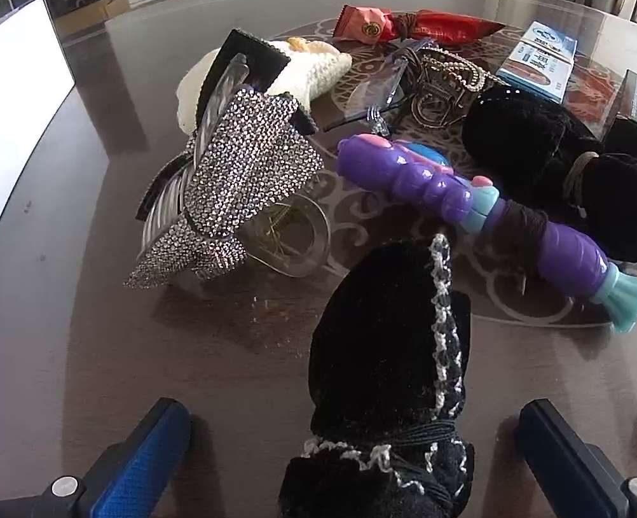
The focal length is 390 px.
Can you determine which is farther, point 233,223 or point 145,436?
point 233,223

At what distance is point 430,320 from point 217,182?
6.5cm

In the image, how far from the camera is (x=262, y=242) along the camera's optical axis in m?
0.149

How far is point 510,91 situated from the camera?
0.150 m

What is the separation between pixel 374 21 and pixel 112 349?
9.89 inches

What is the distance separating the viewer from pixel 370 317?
0.083 meters

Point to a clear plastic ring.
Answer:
(297,237)

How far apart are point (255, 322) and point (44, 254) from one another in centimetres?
12.4

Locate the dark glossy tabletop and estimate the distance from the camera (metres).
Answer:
[42, 359], 0.128 metres

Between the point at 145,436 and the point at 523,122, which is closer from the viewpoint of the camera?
the point at 145,436

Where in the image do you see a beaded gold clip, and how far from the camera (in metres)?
[444, 77], 0.172 metres

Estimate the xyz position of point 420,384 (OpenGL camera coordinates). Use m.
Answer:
(0.020, -0.025, -0.073)

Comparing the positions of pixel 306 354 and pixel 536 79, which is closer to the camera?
pixel 306 354

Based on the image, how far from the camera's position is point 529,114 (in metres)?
0.133

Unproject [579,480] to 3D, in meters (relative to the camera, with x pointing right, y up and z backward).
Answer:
(0.057, -0.048, -0.062)

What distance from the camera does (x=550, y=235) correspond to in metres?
0.109

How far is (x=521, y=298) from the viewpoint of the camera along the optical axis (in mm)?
129

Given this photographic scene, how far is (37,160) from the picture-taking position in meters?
0.219

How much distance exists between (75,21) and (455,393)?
3080mm

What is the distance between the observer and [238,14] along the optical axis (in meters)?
0.342
